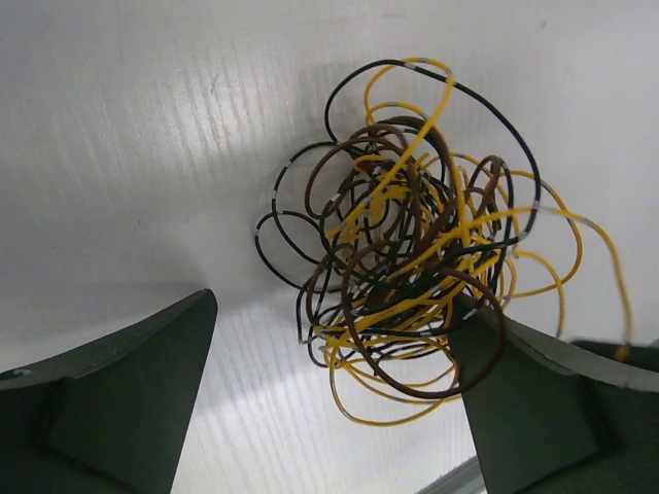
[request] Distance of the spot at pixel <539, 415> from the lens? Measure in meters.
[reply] 0.081 meters.
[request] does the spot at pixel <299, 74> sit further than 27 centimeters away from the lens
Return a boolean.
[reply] False
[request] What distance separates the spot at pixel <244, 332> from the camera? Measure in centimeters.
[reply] 16.3 centimeters.
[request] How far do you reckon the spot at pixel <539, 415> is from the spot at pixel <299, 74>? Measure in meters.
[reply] 0.126 meters.
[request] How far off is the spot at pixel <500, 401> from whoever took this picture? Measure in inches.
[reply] 3.9 inches.
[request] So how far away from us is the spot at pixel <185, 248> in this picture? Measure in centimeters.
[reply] 14.2 centimeters.
